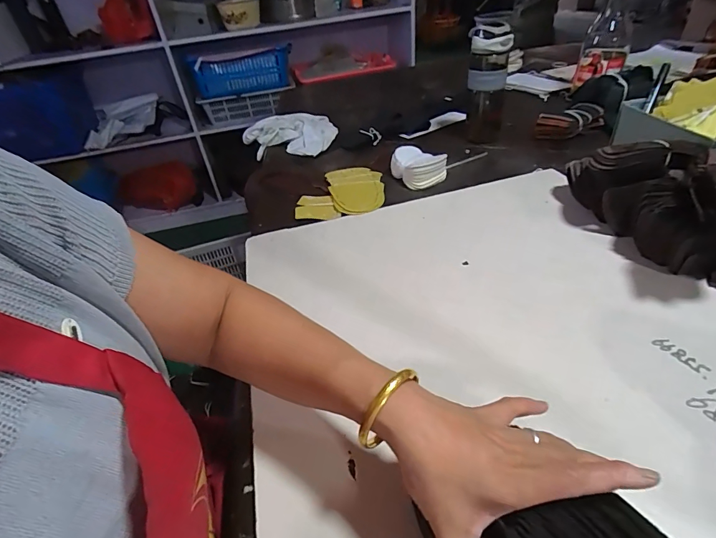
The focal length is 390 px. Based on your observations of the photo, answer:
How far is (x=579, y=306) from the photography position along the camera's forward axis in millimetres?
466

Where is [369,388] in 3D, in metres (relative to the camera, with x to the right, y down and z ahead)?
(0.008, 0.083, 0.273)

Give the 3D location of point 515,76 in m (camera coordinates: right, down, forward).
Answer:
(0.513, -0.629, 1.286)

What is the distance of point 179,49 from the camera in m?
1.890

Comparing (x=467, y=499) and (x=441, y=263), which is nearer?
(x=467, y=499)

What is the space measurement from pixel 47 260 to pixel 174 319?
105mm

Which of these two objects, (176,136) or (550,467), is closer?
(550,467)

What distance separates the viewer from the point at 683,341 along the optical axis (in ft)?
1.367

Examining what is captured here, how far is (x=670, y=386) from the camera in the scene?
38.1cm

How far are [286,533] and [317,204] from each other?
0.531 m

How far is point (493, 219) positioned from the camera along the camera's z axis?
2.082 feet

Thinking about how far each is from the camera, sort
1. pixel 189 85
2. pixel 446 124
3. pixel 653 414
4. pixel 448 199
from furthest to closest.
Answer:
pixel 189 85 → pixel 446 124 → pixel 448 199 → pixel 653 414

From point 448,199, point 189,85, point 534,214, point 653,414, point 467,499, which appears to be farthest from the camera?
point 189,85

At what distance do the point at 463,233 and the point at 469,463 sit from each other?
41.7 cm

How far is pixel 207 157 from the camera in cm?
218.7

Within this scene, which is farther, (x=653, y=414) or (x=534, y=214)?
(x=534, y=214)

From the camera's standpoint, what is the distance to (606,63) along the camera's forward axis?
0.971 meters

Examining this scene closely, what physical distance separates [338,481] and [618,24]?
4.033 feet

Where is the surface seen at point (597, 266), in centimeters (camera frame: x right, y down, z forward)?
(31.7, -0.4, 51.9)

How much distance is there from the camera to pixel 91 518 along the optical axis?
18.3 cm

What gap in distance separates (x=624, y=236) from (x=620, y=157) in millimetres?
110

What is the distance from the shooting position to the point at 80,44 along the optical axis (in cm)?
201.1

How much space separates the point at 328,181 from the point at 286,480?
1.859 feet
